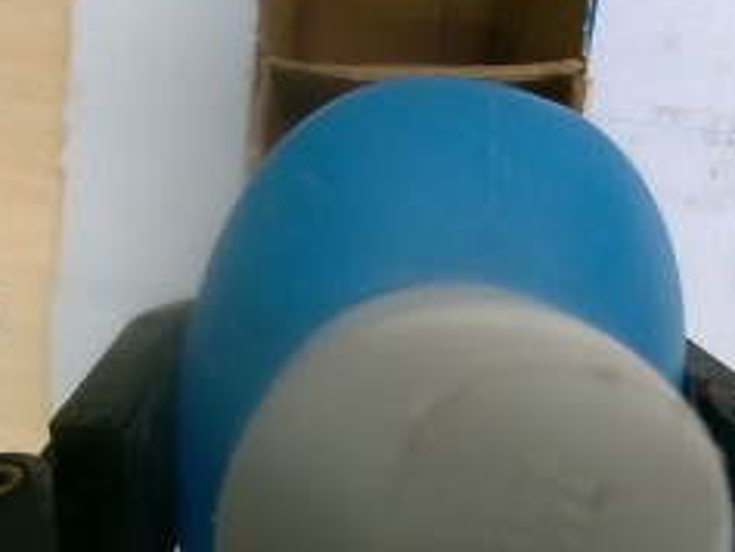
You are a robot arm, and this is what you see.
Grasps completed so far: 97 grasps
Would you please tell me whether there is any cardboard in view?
Yes, there is.
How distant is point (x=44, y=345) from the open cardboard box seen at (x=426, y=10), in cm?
29.4 cm
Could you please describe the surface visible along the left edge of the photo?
It is a pale, light-brown surface that looks like wood, next to a white area.
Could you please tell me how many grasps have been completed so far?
So far, 97 grasps have been completed.
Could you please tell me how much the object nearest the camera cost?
I'm sorry, but the photo doesn't show its price, so I can't tell.
